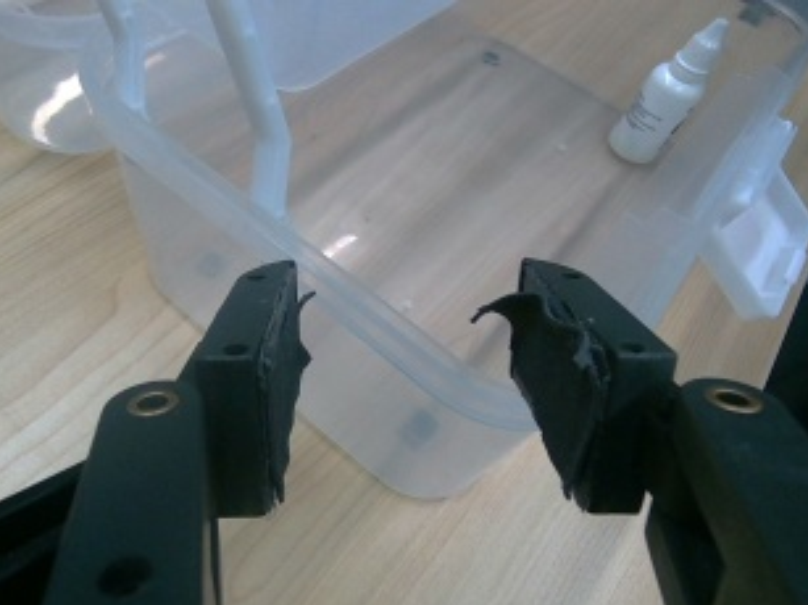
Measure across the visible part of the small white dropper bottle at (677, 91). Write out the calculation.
True size ≈ 2.9 cm
Opposite edges: (653, 72), (695, 105)
Size in pixels = √((695 − 653)² + (105 − 72)²) = 53 px
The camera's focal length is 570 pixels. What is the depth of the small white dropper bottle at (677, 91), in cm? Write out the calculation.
Depth = focal length × true size / size in pixels = 570 × 2.9 / 53 = 31.2 cm
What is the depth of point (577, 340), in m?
0.086
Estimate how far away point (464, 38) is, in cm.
40.0
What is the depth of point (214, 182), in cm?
15.4
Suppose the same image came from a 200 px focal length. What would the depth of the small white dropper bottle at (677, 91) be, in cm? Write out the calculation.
Depth = focal length × true size / size in pixels = 200 × 2.9 / 53 = 10.9 cm
